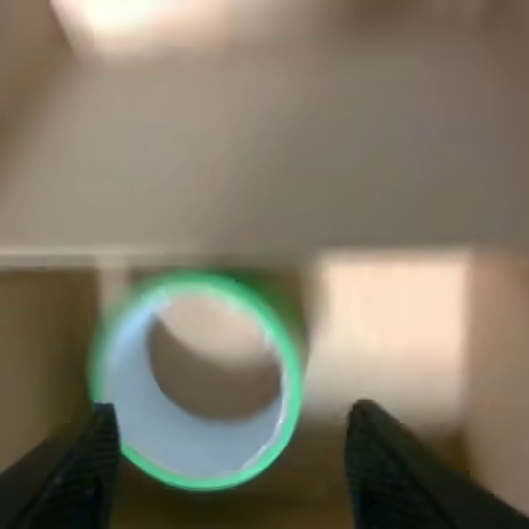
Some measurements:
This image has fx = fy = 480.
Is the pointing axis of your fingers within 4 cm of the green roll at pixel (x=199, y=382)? No.
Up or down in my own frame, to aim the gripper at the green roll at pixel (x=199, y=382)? Down.
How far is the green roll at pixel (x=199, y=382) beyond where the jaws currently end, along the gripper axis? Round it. Around 5 in.
